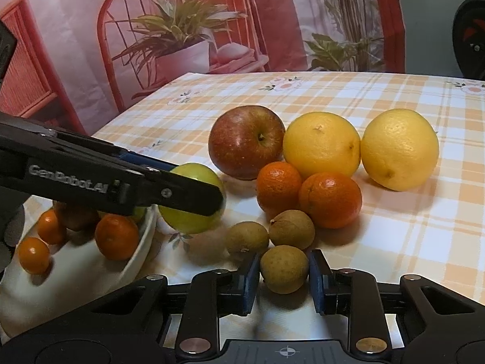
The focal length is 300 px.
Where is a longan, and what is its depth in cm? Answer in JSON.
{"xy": [285, 269], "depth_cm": 13.8}
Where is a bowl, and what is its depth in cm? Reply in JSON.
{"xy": [68, 293], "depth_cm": 19.1}
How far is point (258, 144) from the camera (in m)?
0.23
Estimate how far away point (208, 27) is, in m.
0.66
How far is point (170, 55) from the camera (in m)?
0.66
